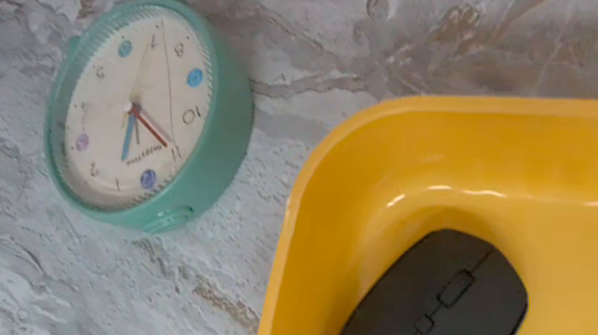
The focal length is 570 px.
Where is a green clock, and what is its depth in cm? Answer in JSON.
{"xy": [150, 111], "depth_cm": 31.1}
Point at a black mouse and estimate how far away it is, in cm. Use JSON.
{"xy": [431, 327], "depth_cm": 22.4}
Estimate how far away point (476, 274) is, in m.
0.23
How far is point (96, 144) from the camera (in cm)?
32.2
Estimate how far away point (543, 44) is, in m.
0.26
